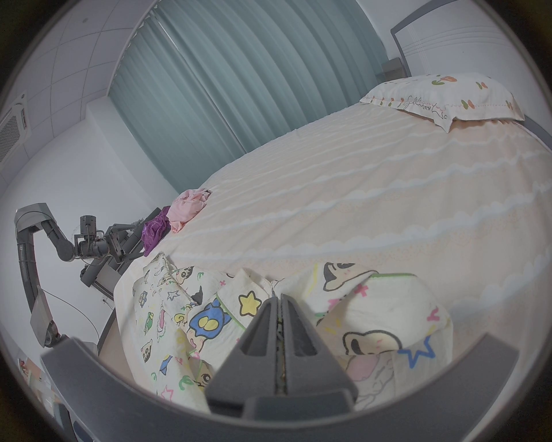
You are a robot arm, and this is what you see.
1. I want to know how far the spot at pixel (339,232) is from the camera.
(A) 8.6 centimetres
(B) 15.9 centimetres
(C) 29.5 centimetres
B
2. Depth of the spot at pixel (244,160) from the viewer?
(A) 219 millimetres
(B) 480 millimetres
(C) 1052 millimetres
C
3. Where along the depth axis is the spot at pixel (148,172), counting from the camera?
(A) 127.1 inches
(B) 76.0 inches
B
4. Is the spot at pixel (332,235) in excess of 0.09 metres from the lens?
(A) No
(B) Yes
B
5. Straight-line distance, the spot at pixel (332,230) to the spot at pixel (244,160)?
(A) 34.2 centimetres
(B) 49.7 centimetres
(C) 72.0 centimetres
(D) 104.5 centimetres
D
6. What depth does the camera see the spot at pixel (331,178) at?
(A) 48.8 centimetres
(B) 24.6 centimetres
B
